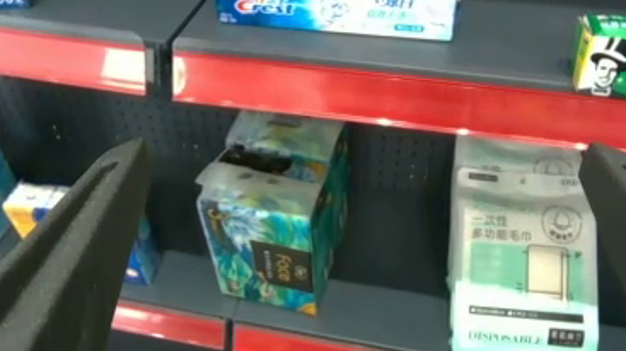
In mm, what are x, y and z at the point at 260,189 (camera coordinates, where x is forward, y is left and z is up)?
(615, 57, -17)

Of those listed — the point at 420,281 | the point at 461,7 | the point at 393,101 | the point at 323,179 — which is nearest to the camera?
the point at 393,101

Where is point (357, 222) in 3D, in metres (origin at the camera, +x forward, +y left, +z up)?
(0.835, -0.067, -0.071)

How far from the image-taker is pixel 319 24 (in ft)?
1.525

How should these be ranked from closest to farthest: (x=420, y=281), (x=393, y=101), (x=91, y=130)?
(x=393, y=101) → (x=420, y=281) → (x=91, y=130)

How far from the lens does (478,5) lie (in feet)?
1.646

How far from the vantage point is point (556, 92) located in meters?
0.403

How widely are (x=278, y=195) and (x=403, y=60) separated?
9.35 inches

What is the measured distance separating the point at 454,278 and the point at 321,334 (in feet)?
0.586

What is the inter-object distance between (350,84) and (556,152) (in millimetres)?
440

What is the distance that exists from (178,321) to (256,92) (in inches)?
15.22

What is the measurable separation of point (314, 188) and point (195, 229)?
26.6cm

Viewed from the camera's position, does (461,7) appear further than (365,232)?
No

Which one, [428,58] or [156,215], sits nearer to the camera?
[428,58]

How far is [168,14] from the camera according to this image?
485 mm

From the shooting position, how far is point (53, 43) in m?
0.469

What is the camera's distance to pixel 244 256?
2.176 ft

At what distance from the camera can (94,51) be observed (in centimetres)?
46.4

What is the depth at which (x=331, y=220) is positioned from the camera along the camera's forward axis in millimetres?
717

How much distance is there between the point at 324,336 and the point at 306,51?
38.7cm

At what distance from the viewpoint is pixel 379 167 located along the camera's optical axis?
86.6 centimetres

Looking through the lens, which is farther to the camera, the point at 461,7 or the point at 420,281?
the point at 420,281

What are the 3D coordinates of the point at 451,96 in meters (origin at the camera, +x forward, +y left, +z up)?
(0.416, -0.104, 0.059)
